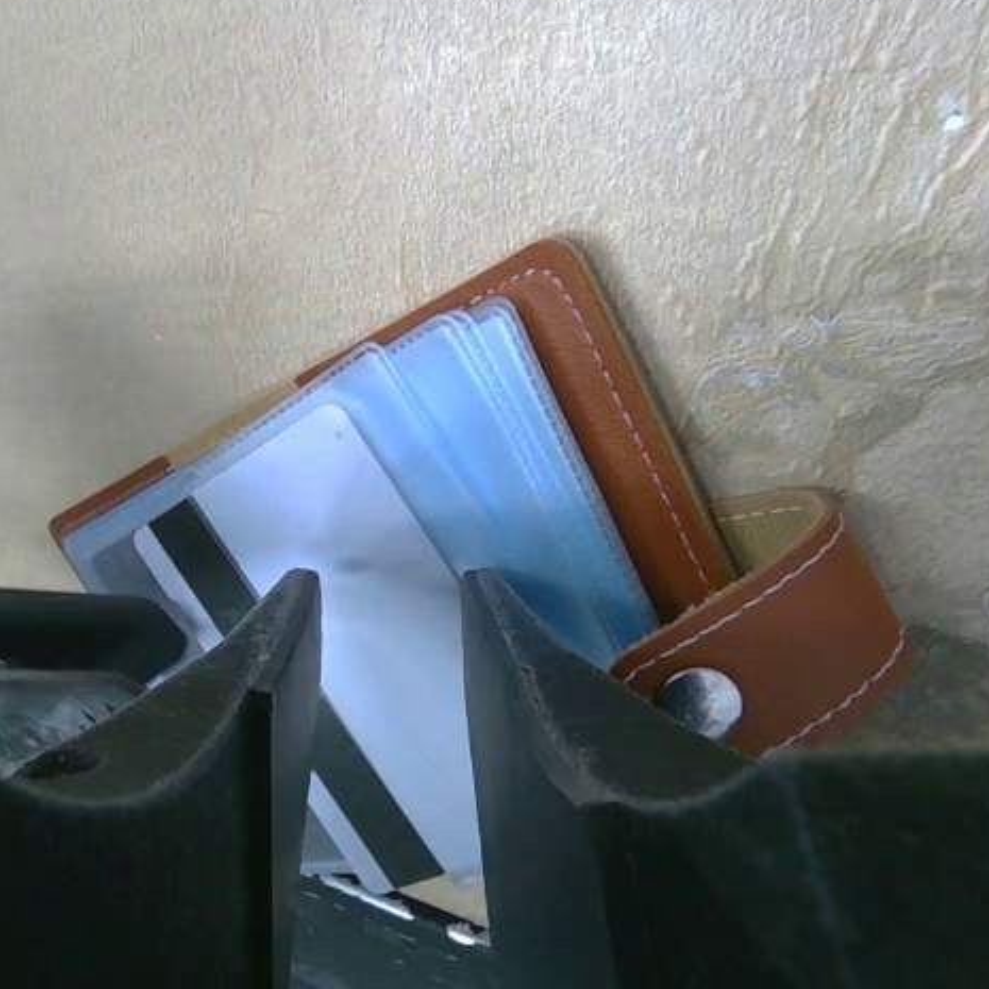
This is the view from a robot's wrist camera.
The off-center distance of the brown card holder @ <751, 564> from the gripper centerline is 1.9 in right.
